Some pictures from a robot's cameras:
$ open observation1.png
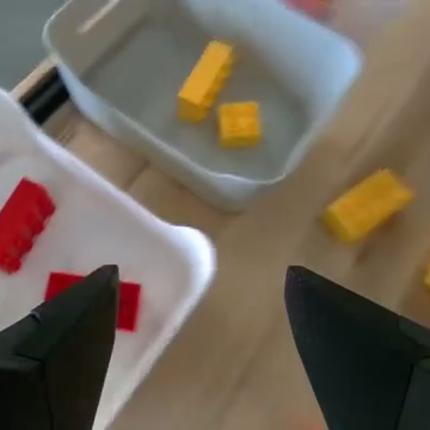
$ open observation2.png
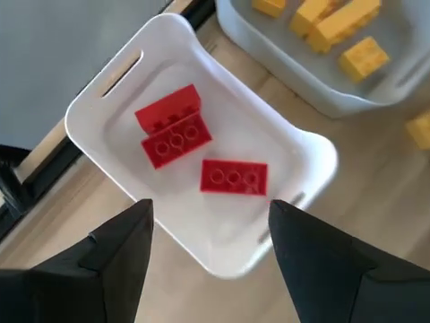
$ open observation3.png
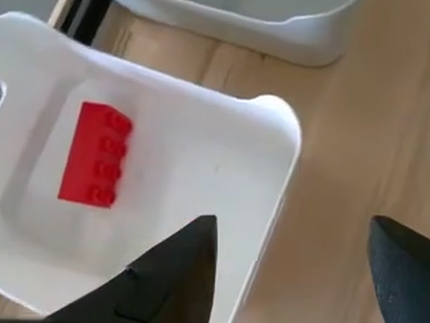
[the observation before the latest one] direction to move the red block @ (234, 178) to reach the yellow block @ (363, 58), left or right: right
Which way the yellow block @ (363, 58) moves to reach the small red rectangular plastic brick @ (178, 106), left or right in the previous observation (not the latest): left.
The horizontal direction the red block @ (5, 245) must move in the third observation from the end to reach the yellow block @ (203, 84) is right.
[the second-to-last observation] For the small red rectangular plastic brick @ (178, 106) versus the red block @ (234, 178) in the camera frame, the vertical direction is up.
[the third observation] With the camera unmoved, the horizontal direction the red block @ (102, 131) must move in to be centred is right.
